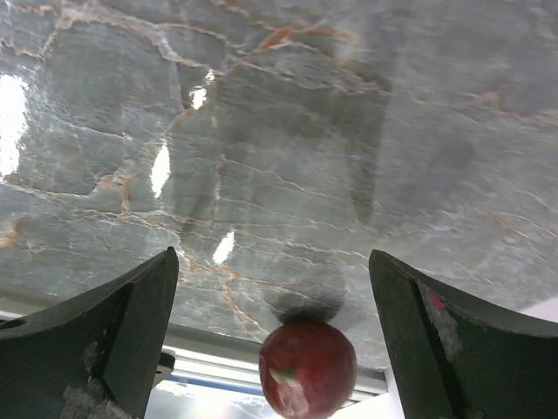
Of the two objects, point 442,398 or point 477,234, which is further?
point 477,234

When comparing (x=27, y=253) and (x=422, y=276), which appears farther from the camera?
(x=27, y=253)

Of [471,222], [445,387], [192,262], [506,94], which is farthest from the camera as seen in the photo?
[192,262]

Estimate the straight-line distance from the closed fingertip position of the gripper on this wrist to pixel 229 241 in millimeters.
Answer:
23

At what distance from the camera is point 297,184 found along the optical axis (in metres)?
0.133

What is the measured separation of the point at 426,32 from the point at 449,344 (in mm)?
81

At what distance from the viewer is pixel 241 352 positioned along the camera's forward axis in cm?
27.4

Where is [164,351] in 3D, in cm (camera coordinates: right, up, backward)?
(-8.5, -10.5, -25.3)

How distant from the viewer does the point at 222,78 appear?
101 millimetres

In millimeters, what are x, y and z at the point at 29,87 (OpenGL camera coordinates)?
(-75, 37, -102)

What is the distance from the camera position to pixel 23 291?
0.191m

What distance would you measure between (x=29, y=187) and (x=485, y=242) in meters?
0.200

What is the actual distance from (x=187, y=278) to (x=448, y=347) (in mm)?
134

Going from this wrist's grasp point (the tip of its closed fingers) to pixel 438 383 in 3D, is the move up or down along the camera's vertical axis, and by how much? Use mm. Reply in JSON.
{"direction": "down", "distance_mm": 24}

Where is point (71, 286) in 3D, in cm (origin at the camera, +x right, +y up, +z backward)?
(-11.5, -4.3, -18.8)

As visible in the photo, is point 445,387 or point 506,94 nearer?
point 445,387

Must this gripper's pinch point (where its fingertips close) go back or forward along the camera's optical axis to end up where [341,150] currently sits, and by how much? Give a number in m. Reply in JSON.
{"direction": "back", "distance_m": 0.028}

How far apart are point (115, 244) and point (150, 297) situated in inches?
2.25

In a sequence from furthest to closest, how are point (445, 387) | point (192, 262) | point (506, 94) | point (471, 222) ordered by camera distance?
point (192, 262)
point (471, 222)
point (506, 94)
point (445, 387)

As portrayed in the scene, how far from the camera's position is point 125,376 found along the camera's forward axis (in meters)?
0.097

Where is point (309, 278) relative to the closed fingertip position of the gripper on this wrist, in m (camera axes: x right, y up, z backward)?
(0.019, -0.016, -0.034)

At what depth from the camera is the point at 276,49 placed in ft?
0.311

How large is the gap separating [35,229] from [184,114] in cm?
9.7

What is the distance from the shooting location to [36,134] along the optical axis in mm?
115

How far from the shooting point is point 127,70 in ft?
0.324

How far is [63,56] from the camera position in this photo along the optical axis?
0.313 feet

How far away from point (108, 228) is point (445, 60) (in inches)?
5.67
